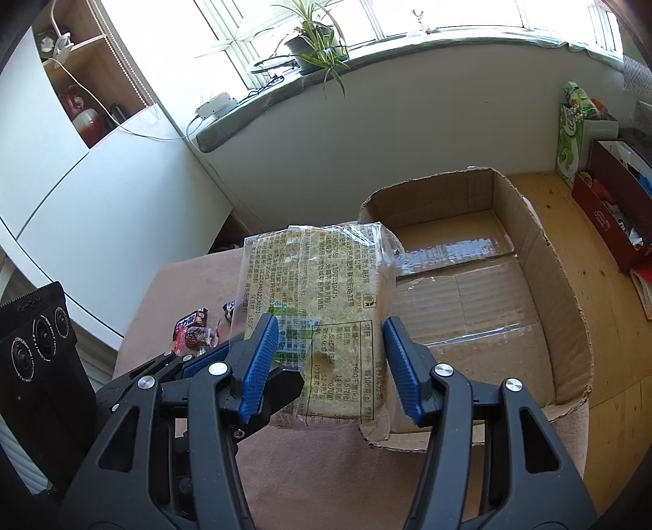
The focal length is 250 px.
(1) How far from the camera would you say the point at column 380, row 157 is in cm? Number only.
Solution: 66.0
(2) The point at column 186, row 328 or the point at column 260, row 375, which one's closer?
Solution: point at column 260, row 375
(3) Figure out whether the point at column 331, row 206 or the point at column 257, row 443 is nearer the camera.
Solution: point at column 257, row 443
(4) Ranking the point at column 318, row 391 and the point at column 247, row 294 by distance from the camera, which comes out farther?
Solution: point at column 247, row 294
(5) So how far is the point at column 260, row 375 from the point at column 318, row 391 in cm? Number only.
Solution: 3.4
